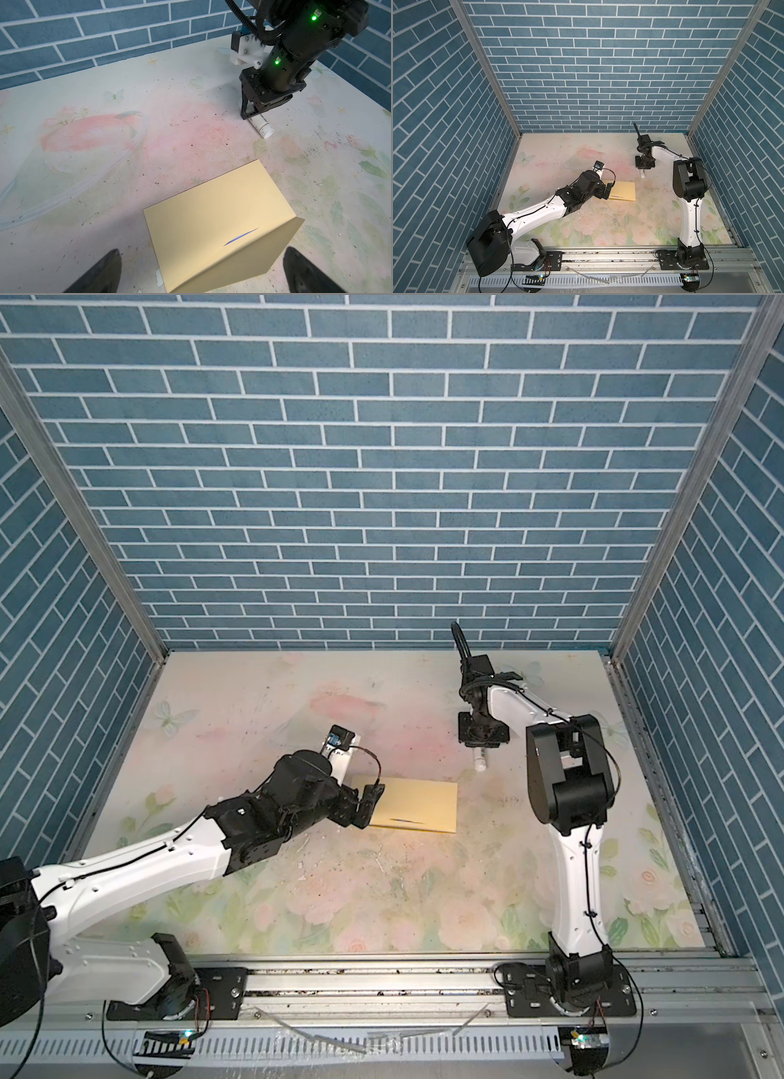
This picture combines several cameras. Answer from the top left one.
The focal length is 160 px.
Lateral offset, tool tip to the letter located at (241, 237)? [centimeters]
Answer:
6.3 cm right
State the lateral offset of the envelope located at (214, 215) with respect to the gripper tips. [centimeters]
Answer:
2.3 cm right
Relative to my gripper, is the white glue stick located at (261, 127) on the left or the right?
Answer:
right
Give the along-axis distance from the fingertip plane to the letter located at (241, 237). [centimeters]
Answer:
11.1 cm
